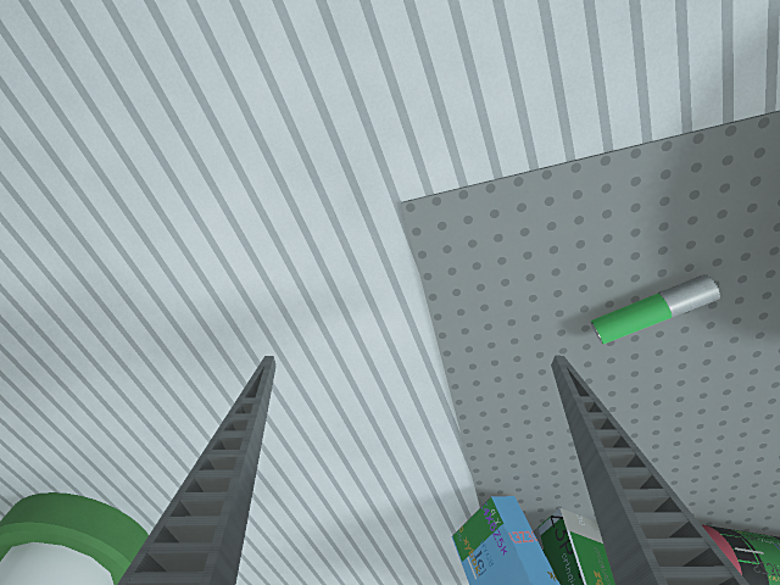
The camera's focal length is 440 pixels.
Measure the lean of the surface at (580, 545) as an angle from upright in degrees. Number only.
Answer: 0
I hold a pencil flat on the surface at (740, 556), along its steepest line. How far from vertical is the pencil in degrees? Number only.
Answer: 11
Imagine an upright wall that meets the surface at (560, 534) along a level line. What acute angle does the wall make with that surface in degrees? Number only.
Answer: 0
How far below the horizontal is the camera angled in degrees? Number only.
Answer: 61
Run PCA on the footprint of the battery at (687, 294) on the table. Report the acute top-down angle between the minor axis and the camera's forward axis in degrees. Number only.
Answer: 31
